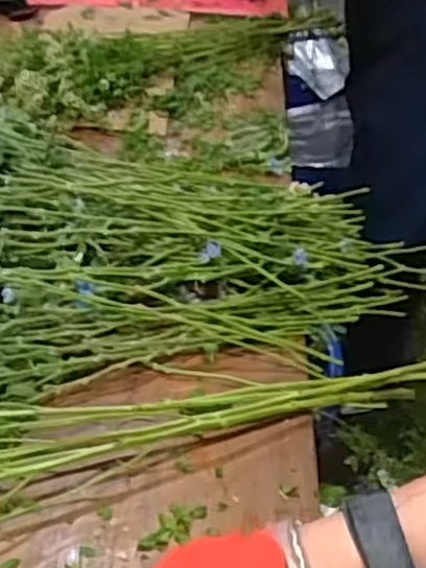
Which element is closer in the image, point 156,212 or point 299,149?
point 156,212

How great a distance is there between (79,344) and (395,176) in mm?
1129

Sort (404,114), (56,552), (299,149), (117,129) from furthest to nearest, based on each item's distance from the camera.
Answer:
(299,149)
(404,114)
(117,129)
(56,552)

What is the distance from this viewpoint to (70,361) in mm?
718

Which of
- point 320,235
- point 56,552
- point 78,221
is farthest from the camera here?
point 320,235

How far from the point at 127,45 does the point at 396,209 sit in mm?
756

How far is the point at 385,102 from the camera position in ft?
5.15

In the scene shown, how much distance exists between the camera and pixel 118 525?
0.60m

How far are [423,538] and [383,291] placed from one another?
554 mm

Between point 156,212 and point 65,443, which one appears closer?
point 65,443

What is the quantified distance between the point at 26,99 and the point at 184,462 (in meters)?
0.72

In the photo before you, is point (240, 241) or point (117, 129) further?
point (117, 129)

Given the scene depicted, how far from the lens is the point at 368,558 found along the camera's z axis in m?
0.36

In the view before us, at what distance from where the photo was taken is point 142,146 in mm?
1135

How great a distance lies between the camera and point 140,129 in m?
1.17

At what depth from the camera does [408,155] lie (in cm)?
165.1

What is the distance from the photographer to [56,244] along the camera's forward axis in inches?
30.24

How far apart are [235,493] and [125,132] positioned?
688mm

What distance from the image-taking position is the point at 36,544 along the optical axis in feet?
1.90

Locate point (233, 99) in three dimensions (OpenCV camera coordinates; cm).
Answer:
(3.3, -31.8, 130.5)

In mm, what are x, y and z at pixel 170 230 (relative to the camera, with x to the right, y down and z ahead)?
(-48, -59, 817)

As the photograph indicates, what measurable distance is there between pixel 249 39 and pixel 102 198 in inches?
32.77

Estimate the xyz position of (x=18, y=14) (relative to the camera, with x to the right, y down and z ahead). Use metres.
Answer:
(-0.415, -0.571, 1.578)
